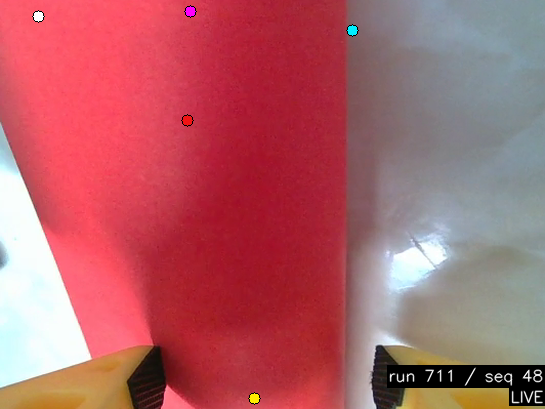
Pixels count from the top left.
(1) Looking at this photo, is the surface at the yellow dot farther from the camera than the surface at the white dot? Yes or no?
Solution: Yes
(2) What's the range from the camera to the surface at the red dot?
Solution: 7.1 cm
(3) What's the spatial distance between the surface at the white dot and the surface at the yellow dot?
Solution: 9.2 cm
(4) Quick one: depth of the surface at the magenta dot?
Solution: 6.4 cm
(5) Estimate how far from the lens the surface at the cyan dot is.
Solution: 7.9 cm
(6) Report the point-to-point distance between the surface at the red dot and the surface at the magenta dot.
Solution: 1.7 cm
